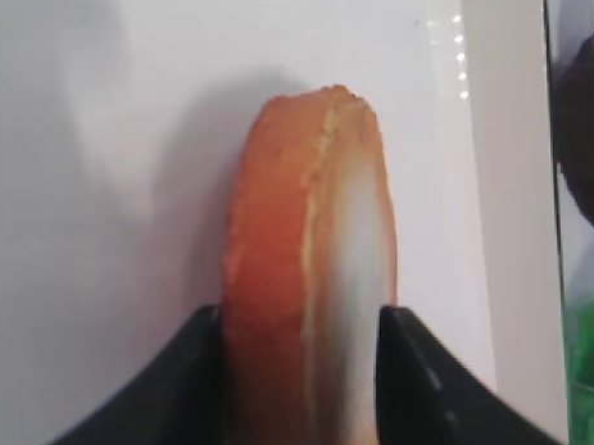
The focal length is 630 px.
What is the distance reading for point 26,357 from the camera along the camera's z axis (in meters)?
0.135

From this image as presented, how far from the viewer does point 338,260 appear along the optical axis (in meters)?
0.113

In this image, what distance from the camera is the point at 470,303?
0.721 feet

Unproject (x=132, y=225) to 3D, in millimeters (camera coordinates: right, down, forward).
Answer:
(-37, 1, 142)

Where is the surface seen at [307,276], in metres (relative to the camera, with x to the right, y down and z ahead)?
(0.002, 0.008, 0.098)

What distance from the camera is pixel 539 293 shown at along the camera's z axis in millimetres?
219

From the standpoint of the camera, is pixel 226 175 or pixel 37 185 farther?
pixel 226 175

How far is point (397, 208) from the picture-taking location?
0.192 m

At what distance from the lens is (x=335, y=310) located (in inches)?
4.38

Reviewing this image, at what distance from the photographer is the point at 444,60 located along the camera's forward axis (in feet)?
0.633

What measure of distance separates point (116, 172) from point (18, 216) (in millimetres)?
21

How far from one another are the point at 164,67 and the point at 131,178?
26 millimetres

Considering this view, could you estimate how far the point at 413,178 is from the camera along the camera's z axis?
0.194 m

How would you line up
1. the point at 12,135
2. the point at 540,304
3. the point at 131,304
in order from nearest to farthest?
the point at 12,135 → the point at 131,304 → the point at 540,304

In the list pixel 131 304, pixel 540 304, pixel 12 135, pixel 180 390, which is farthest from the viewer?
pixel 540 304

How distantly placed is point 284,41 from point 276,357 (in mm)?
90

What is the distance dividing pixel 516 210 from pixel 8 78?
15.9cm

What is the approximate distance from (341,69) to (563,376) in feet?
0.450

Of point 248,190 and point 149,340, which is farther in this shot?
point 149,340

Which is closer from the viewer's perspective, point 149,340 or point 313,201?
point 313,201

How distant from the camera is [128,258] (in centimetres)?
14.3

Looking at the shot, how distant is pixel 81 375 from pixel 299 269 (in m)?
0.070

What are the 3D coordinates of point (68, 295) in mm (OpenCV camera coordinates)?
(-49, 16, 137)
